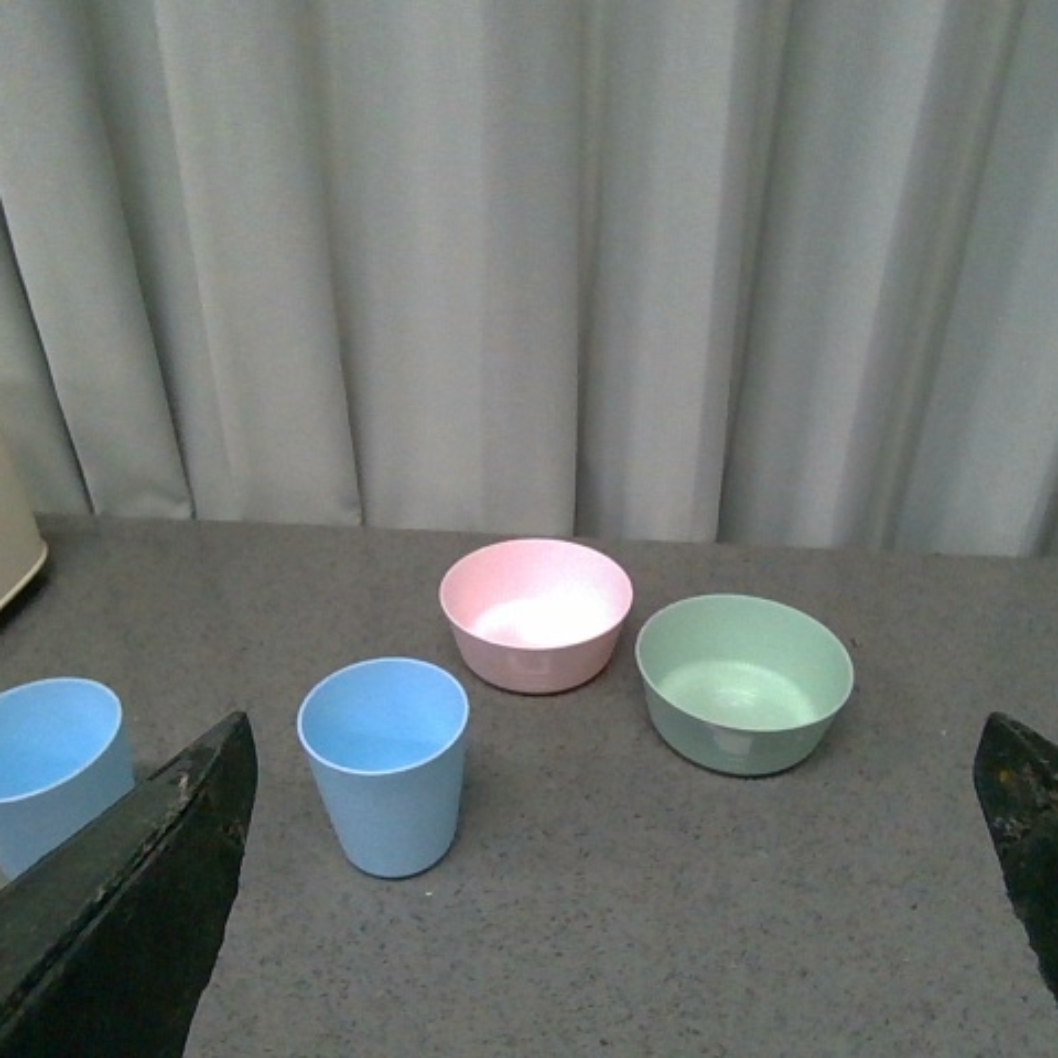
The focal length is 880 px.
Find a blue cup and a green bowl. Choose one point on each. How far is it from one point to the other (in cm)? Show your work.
Blue cup: at (384, 721), depth ≈ 43.3 cm
Green bowl: at (748, 682), depth ≈ 53.3 cm
Offset across the image ≈ 20.5 cm
Depth offset = 53.3 - 43.3 = 10.0 cm
Distance = √(offset across the image² + depth offset²) = √(20.5² + 10.0²) = 22.8 cm
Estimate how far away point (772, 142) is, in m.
0.577
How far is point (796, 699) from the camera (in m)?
0.513
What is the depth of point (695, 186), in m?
0.562
